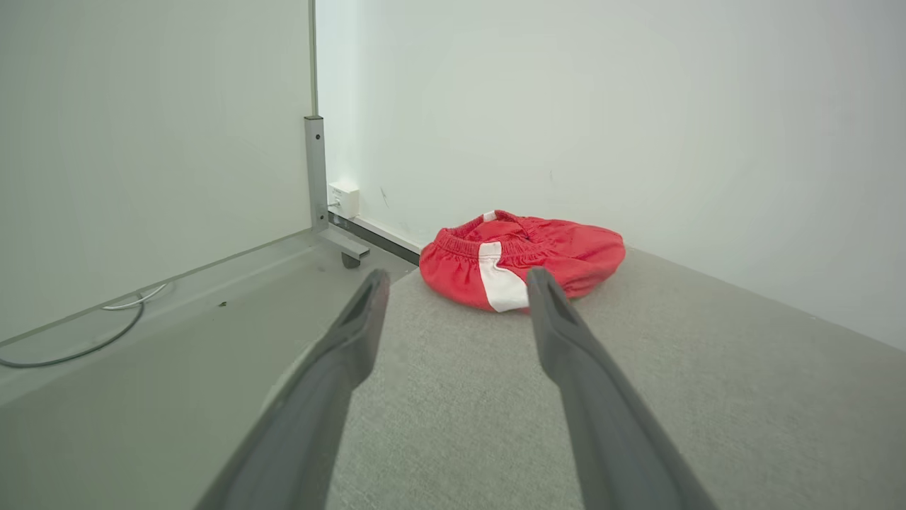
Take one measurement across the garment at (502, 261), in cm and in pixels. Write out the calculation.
Real span ~ 19.5 cm
Opposite edges: (424, 249), (607, 278)
Span in pixels = sqrt((607 - 424)**2 + (278 - 249)**2) = 185 px
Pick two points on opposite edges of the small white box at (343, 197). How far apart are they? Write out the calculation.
Real span ~ 10.4 cm
Opposite edges: (343, 182), (343, 217)
Span in pixels = 217 - 182 = 35 px
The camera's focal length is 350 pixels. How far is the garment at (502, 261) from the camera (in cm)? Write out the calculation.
Depth = focal length * real span / span in pixels = 350 * 19.5 / 185 = 36.9 cm
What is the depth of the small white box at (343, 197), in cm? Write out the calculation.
Depth = focal length * real span / span in pixels = 350 * 10.4 / 35 = 104.0 cm
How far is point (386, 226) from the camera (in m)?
1.02
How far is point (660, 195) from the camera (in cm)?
62.4
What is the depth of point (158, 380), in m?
0.60
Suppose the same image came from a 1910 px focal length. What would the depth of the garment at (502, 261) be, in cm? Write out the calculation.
Depth = focal length * real span / span in pixels = 1910 * 19.5 / 185 = 201.3 cm
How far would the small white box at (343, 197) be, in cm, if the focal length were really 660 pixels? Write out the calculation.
Depth = focal length * real span / span in pixels = 660 * 10.4 / 35 = 196.1 cm
